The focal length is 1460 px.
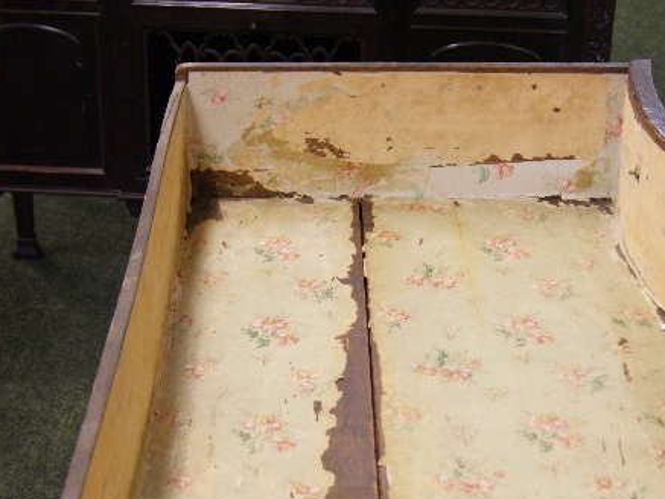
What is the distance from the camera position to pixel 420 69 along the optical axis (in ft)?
6.59

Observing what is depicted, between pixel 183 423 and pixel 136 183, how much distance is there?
3.95 ft

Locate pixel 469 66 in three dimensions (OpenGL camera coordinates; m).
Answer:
(0.19, 0.25, -2.00)

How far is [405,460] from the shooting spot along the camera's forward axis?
4.94ft

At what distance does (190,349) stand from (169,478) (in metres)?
0.26

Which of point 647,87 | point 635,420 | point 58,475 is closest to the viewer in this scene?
point 635,420

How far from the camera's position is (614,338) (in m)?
1.72

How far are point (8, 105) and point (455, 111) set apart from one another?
38.8 inches

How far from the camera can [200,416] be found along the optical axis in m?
1.57

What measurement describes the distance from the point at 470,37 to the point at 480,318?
36.4 inches

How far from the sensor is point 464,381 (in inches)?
64.6

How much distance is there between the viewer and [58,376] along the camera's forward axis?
2.79m

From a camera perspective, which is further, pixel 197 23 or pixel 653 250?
pixel 197 23

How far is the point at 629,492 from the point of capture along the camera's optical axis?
4.75ft

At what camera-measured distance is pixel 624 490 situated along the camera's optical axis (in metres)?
1.45

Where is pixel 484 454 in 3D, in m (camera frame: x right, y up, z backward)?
(0.16, -0.21, -1.51)

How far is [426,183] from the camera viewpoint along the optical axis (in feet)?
6.78

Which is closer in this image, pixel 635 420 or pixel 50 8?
pixel 635 420

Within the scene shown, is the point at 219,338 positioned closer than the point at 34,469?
Yes

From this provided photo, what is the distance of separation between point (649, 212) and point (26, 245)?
178 cm

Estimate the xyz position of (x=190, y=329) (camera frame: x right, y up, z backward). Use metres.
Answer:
(-0.17, -0.10, -1.74)

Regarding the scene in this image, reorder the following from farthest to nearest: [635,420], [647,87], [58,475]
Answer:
[58,475] > [647,87] > [635,420]

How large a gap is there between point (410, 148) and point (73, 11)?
0.82 m
